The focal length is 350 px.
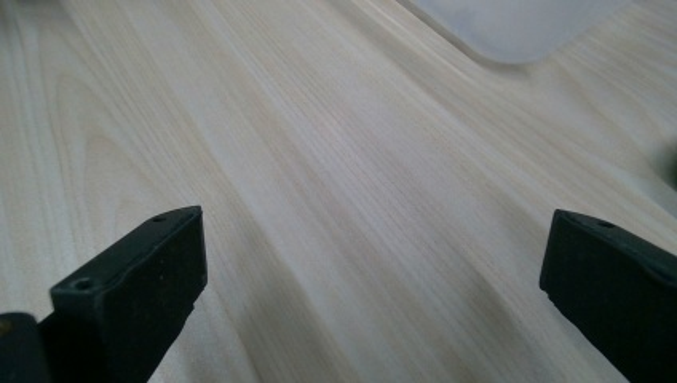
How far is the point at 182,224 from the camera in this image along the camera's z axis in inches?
3.04

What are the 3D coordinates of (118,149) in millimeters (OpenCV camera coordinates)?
(-89, -17, 140)

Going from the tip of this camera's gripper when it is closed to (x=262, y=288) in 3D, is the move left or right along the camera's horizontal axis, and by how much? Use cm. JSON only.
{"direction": "left", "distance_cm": 3.4}

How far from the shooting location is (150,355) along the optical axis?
6.6cm

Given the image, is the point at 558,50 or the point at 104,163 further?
the point at 558,50

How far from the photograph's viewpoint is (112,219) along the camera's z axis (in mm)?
126

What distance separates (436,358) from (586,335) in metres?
0.042

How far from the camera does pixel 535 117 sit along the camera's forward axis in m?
0.146

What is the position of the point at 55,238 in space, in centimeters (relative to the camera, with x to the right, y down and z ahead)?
(-10.1, 1.7, 12.3)

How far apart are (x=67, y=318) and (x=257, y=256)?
0.068m

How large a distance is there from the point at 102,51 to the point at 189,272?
0.480ft

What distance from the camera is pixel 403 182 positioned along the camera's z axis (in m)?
0.132

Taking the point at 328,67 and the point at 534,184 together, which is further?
the point at 328,67

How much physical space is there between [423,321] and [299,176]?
67mm

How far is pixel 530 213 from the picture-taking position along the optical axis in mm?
126

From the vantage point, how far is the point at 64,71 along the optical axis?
162mm

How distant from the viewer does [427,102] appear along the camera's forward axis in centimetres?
15.0

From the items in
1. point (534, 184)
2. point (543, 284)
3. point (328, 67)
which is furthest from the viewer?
point (328, 67)

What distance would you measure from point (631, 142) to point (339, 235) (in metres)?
0.125

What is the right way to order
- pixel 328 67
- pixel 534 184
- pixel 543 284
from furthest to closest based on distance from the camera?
pixel 328 67, pixel 534 184, pixel 543 284

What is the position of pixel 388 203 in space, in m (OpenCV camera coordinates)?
(0.019, 0.004, 0.128)

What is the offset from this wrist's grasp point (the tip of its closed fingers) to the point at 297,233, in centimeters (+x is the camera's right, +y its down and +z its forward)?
(-2.3, 0.8, 1.0)

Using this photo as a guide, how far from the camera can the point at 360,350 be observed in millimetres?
105

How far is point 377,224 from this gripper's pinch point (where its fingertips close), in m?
0.014

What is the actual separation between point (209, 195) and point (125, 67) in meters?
0.085

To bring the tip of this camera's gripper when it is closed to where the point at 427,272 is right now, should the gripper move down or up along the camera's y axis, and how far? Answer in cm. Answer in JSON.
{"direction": "down", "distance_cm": 2.0}
